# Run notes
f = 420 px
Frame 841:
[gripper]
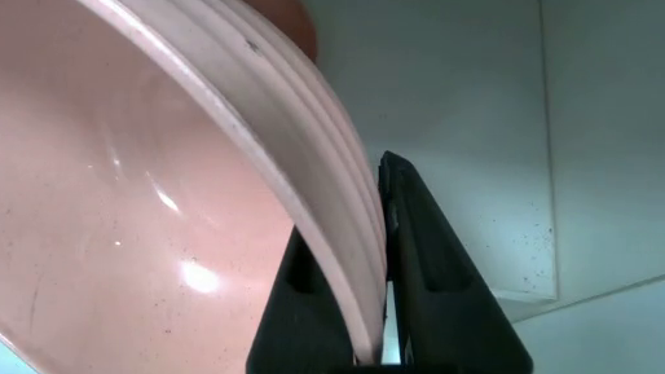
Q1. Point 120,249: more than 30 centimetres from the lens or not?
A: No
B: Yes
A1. A

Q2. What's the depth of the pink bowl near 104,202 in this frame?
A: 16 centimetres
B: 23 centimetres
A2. A

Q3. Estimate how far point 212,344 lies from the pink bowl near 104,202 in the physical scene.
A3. 7 centimetres

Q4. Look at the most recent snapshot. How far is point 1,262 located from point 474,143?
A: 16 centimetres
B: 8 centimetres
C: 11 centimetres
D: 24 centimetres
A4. D

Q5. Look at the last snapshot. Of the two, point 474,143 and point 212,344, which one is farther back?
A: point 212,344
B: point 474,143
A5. B

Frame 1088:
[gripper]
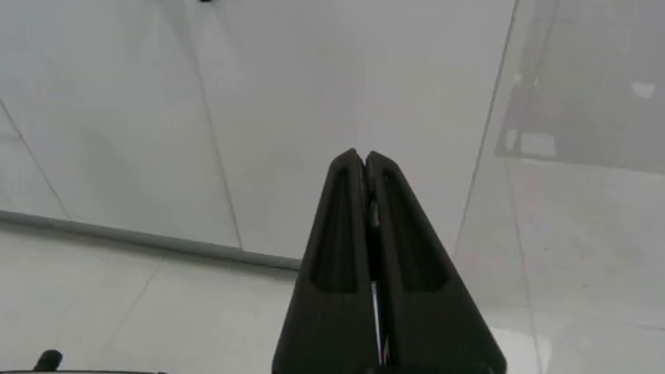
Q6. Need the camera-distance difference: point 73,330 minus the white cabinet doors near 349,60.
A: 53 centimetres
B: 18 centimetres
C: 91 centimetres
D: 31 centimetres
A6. D

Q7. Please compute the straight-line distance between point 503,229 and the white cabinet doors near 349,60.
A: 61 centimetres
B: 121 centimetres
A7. A

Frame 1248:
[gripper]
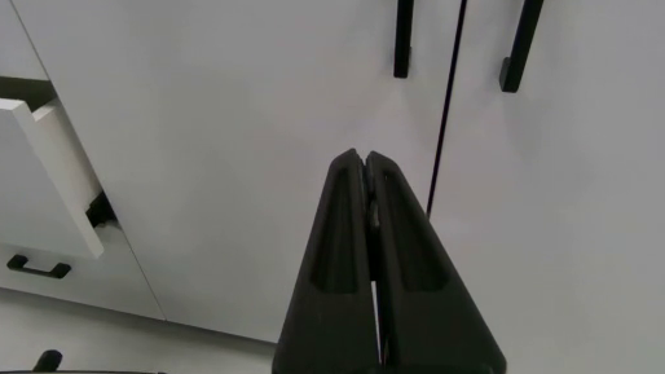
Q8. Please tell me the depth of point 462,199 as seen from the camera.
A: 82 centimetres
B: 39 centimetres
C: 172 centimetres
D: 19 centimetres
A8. B

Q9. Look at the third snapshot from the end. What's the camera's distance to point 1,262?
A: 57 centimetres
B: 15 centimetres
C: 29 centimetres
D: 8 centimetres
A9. B

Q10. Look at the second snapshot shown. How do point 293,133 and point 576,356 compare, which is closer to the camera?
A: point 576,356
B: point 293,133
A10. B

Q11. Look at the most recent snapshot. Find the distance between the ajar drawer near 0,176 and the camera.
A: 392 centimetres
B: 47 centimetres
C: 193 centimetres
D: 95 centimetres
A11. B

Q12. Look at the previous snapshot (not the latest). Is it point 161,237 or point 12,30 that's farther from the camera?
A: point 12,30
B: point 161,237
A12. B

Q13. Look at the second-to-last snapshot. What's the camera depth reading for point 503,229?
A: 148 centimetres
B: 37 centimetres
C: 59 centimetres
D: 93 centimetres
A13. D

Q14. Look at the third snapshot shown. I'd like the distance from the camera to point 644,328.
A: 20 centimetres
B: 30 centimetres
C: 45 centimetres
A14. C

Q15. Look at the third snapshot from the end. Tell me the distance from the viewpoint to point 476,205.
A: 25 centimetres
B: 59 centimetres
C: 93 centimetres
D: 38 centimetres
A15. A

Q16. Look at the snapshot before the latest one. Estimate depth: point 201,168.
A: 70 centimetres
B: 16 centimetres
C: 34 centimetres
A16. A

